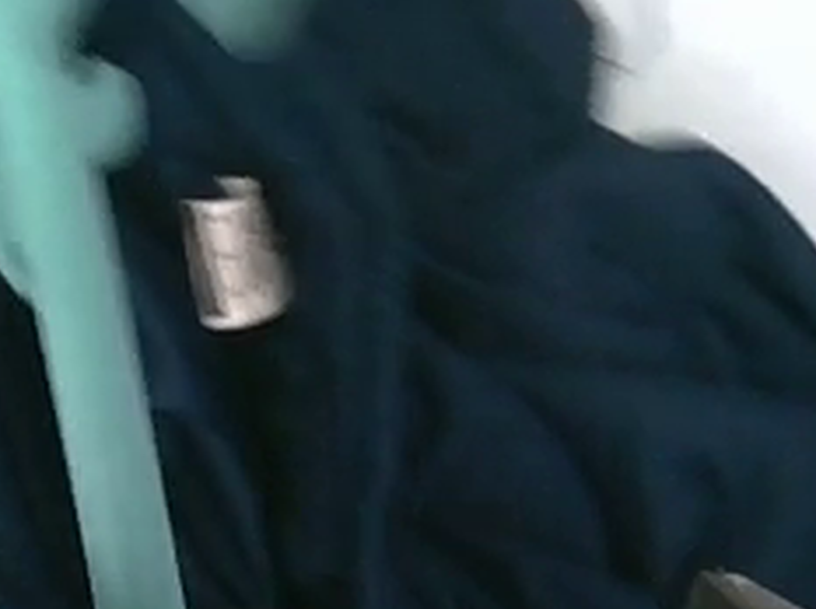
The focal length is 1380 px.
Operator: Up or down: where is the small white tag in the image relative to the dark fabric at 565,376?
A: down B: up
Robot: B: up
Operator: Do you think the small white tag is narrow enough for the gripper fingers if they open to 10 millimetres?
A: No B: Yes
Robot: A: No
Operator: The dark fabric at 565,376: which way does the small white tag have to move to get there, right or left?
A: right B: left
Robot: A: right
